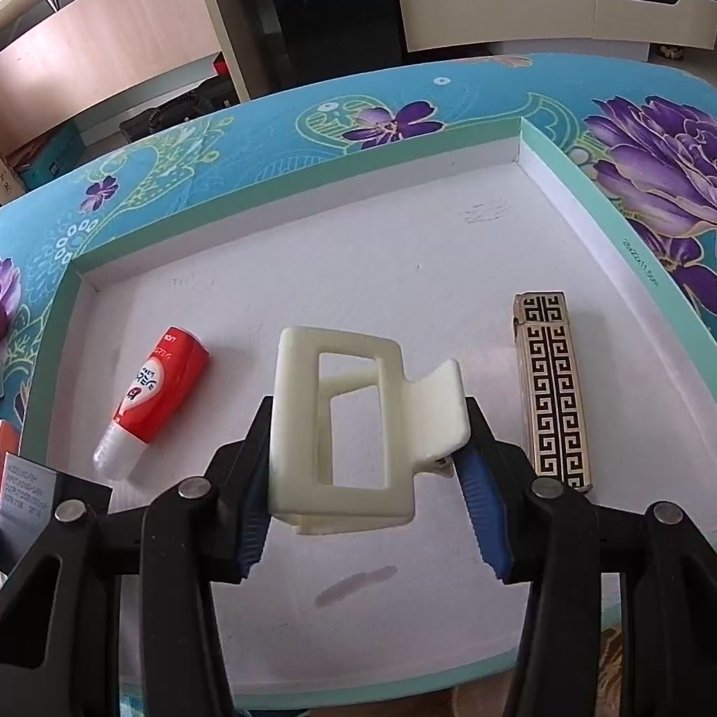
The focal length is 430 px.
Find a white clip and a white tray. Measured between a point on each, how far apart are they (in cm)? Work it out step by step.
White clip: pixel (427, 427), depth ≈ 9.7 cm
White tray: pixel (422, 252), depth ≈ 20.7 cm
Difference in the image plane ≈ 5.5 cm
Depth difference = 20.7 - 9.7 = 11.0 cm
Distance = √(difference in the image plane² + depth difference²) = √(5.5² + 11.0²) = 12.3 cm
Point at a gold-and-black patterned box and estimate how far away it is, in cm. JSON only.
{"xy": [542, 334], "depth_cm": 15.0}
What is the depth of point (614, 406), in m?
0.142
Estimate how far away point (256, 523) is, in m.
0.075
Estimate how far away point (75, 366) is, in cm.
20.1
